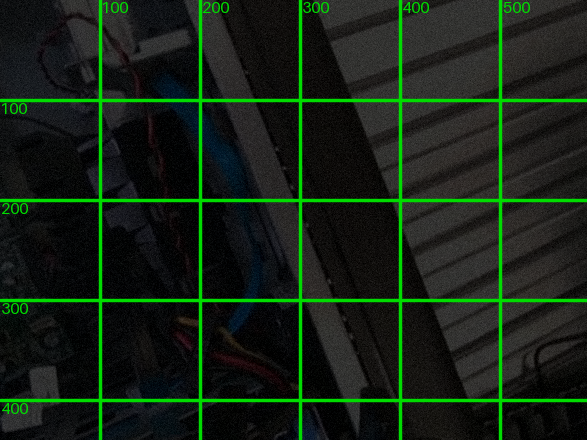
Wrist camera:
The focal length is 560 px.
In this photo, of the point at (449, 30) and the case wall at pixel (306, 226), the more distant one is the point at (449, 30).
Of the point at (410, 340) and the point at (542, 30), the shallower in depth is the point at (410, 340).
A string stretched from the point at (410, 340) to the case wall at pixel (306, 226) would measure six centimetres.
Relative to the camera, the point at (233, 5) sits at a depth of twenty centimetres.
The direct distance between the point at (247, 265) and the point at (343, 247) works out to seven centimetres.
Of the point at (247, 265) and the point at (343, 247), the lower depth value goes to the point at (343, 247).
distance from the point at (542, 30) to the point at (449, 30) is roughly eight centimetres
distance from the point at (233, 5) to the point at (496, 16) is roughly thirty-one centimetres
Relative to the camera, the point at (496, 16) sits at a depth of forty-four centimetres.
